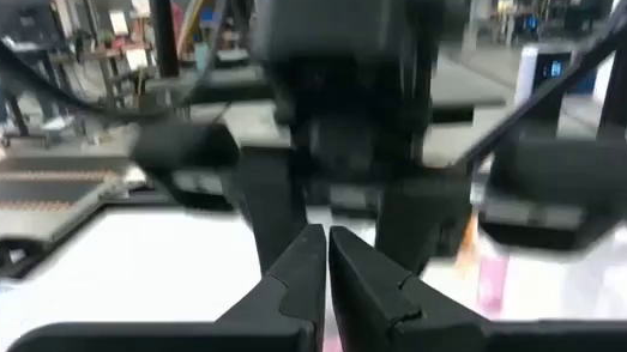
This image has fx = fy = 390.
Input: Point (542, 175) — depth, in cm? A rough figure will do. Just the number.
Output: 13
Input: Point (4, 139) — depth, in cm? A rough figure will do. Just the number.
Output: 385
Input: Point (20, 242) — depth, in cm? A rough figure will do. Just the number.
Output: 47
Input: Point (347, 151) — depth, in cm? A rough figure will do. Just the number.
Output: 14
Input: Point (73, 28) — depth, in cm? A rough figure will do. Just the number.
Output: 393
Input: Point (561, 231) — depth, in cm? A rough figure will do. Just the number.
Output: 13
